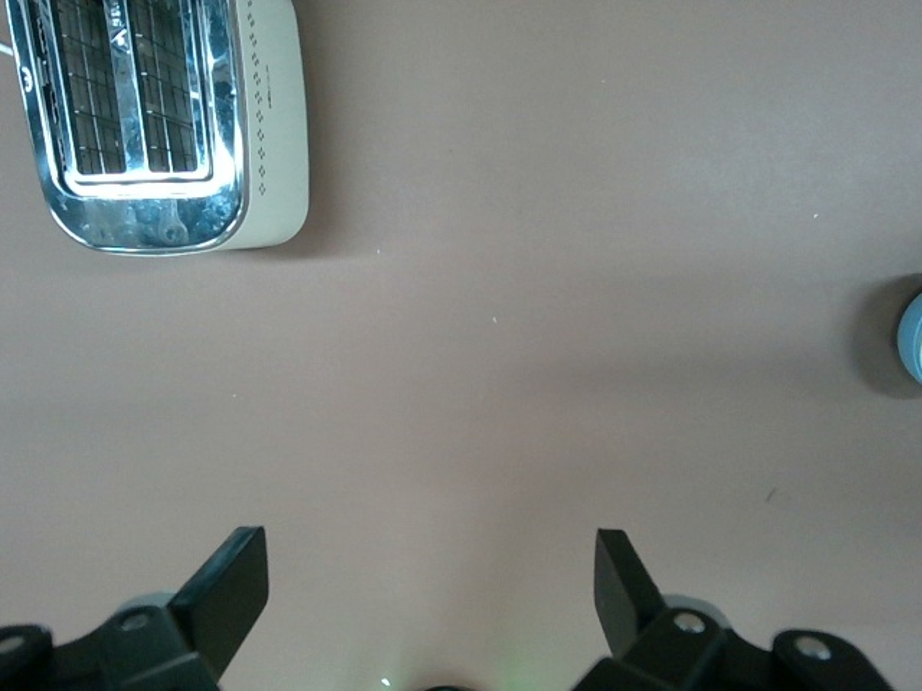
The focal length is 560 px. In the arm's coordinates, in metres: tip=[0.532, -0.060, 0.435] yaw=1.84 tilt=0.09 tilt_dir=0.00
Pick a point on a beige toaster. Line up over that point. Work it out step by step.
Beige toaster: at (157, 124)
Spot straight below the gripper: (465, 339)
Error right in the picture ~ -0.220 m
Error up in the picture ~ 0.188 m
Picture right, in the arm's axes = (cos(yaw), sin(yaw)) = (cos(1.84), sin(1.84)) = (-0.266, 0.964)
Picture up, in the arm's axes = (-sin(yaw), cos(yaw)) = (-0.964, -0.266)
Move = error right * picture right + error up * picture up = -0.220 * (-0.266, 0.964) + 0.188 * (-0.964, -0.266) = (-0.123, -0.262) m
Target = tip + move = (0.532, -0.060) + (-0.123, -0.262) = (0.409, -0.322) m
Length of the move = sqrt((-0.123)**2 + (-0.262)**2) = 0.289 m
Lined up to begin with (within 0.02 m)? 0.289 >= 0.02, so no
